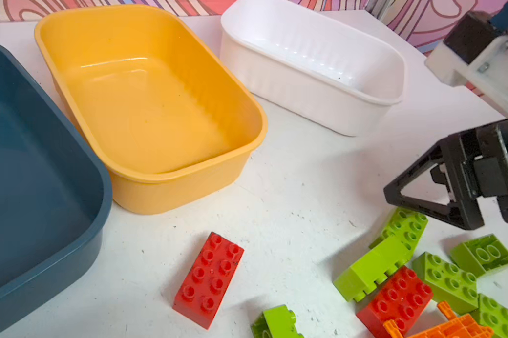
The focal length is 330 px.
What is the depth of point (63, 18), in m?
0.36
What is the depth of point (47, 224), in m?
0.27
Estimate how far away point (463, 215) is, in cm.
24.2
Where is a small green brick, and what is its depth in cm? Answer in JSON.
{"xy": [453, 285], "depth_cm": 29.8}
